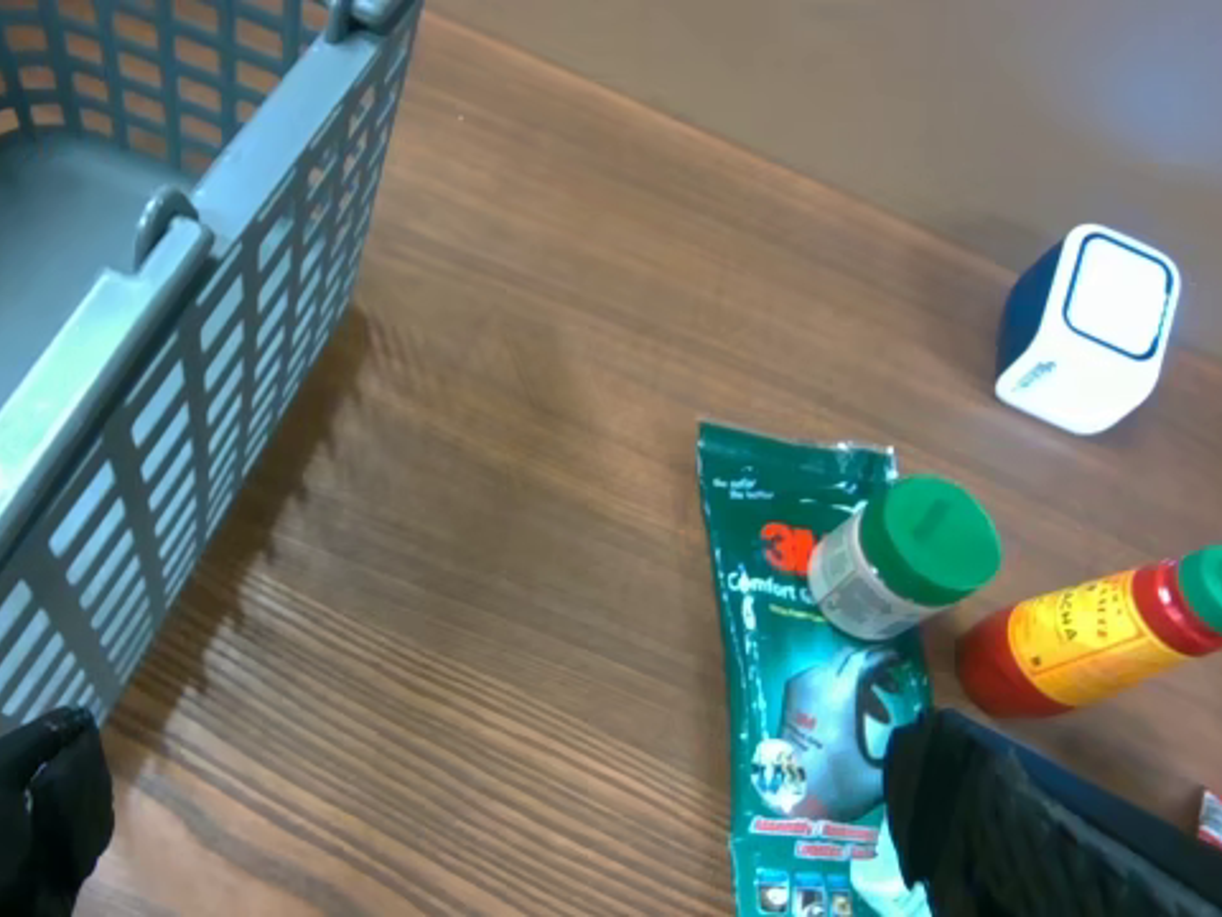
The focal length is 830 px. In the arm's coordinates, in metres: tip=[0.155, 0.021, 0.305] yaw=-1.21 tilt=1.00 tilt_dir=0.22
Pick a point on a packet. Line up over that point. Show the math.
Packet: pixel (826, 689)
Spot straight below the gripper: (349, 888)
Error right in the picture ~ 0.245 m
Error up in the picture ~ 0.101 m
Picture right, in the arm's axes = (cos(yaw), sin(yaw)) = (cos(-1.21), sin(-1.21)) = (0.353, -0.936)
Picture up, in the arm's axes = (-sin(yaw), cos(yaw)) = (0.936, 0.353)
Move = error right * picture right + error up * picture up = 0.245 * (0.353, -0.936) + 0.101 * (0.936, 0.353) = (0.181, -0.194) m
New position = tip + move = (0.155, 0.021) + (0.181, -0.194) = (0.336, -0.173) m
Distance to move = sqrt(0.181**2 + (-0.194)**2) = 0.265 m
Lined up to begin with (within 0.02 m)? 0.265 >= 0.02, so no
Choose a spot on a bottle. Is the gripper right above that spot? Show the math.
Bottle: pixel (1075, 645)
Spot straight below the gripper: (349, 888)
Error right in the picture ~ 0.348 m
Error up in the picture ~ 0.111 m
Picture right, in the arm's axes = (cos(yaw), sin(yaw)) = (cos(-1.21), sin(-1.21)) = (0.353, -0.936)
Picture up, in the arm's axes = (-sin(yaw), cos(yaw)) = (0.936, 0.353)
Move = error right * picture right + error up * picture up = 0.348 * (0.353, -0.936) + 0.111 * (0.936, 0.353) = (0.227, -0.287) m
New position = tip + move = (0.155, 0.021) + (0.227, -0.287) = (0.382, -0.266) m
Distance to move = sqrt(0.227**2 + (-0.287)**2) = 0.366 m
Lined up (within 0.02 m)? 0.366 >= 0.02, so no
